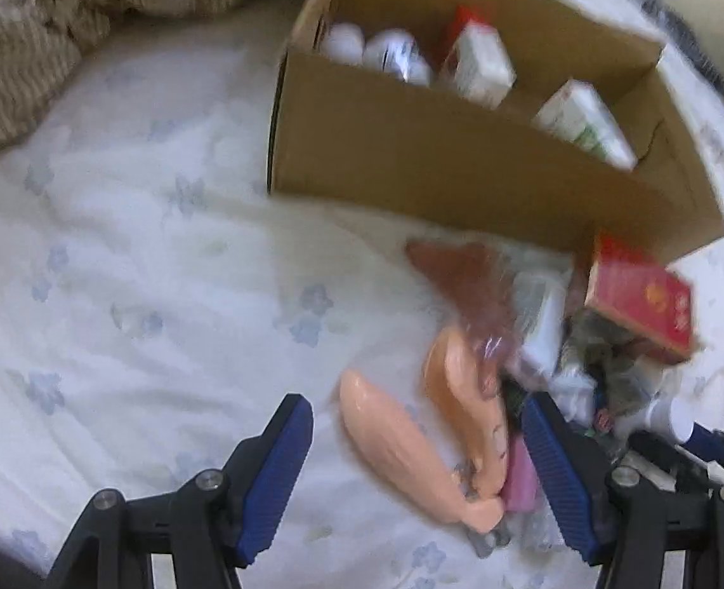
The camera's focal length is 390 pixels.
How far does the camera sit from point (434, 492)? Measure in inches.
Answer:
about 6.2in
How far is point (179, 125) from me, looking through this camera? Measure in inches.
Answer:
about 7.9in
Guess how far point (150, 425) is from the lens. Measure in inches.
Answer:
about 5.7in
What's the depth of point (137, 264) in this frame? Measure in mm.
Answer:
about 167mm
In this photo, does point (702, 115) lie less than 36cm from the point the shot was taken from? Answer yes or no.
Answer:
no
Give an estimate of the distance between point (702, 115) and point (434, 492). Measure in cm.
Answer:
about 75.9cm
